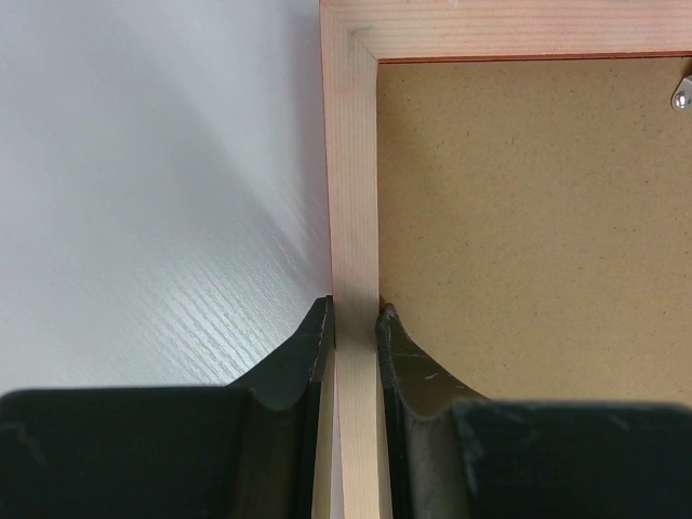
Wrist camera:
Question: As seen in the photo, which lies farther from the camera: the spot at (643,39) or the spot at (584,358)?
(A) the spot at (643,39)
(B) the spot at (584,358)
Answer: (B)

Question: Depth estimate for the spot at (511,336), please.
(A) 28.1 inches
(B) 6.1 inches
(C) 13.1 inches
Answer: (B)

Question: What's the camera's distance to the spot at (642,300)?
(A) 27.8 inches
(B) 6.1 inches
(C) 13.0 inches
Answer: (B)

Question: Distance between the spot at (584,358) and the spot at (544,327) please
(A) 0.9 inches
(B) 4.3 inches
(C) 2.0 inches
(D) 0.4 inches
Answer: (A)

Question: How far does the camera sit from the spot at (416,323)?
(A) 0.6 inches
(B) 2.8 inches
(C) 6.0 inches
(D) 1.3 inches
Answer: (C)

